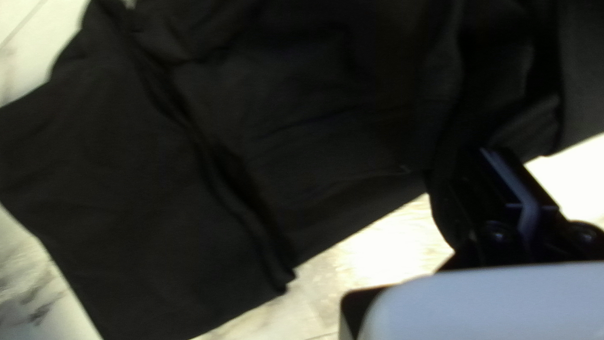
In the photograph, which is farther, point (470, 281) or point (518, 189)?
point (518, 189)

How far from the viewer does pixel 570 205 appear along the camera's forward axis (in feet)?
0.733

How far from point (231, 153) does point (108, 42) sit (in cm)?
10.8

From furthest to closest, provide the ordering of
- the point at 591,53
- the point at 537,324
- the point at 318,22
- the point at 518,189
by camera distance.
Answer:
the point at 318,22 > the point at 591,53 > the point at 518,189 > the point at 537,324

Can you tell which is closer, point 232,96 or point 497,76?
point 497,76

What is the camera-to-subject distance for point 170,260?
298 mm

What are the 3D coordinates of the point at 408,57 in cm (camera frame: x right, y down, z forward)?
(5.3, -5.6, 21.6)

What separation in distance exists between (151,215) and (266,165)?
9.9cm

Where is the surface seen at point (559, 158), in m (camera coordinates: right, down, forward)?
(0.132, -0.006, 0.220)

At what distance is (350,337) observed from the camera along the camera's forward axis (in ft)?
0.313

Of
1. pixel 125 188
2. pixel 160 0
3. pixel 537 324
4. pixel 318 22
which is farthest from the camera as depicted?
pixel 125 188

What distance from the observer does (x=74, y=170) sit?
0.320 metres

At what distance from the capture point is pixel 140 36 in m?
0.275

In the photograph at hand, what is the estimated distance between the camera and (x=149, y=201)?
29.8 cm

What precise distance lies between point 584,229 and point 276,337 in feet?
0.829

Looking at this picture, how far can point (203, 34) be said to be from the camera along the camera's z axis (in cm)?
25.3

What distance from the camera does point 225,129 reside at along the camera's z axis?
26.0 centimetres

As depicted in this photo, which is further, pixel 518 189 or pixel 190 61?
pixel 190 61

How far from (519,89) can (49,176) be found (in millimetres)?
321

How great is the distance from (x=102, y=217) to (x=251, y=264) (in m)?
0.120

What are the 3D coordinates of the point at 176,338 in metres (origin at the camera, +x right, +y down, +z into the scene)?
(-0.095, 0.128, 0.326)

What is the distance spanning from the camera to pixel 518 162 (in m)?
0.141

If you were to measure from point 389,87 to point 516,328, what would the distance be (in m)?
0.170
